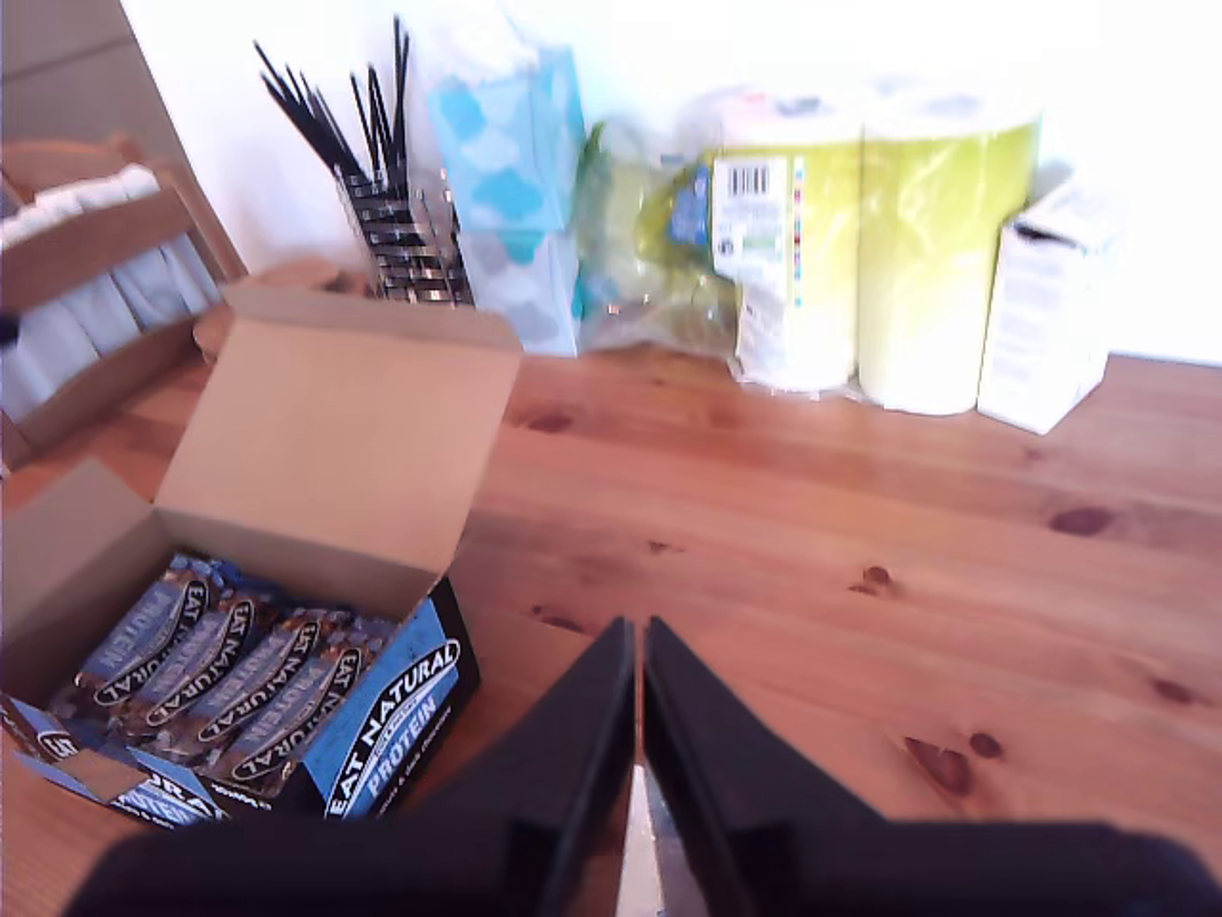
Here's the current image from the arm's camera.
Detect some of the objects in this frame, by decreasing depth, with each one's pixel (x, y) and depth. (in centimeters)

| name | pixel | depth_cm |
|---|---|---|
| black pen holder | [405, 224] | 90.5 |
| wooden chair | [41, 268] | 82.4 |
| clear plastic bag | [636, 283] | 78.5 |
| blue tissue box | [512, 146] | 72.8 |
| paper towel roll pack | [785, 203] | 62.3 |
| paper towel roll pack | [944, 169] | 58.0 |
| open cardboard box | [338, 447] | 53.0 |

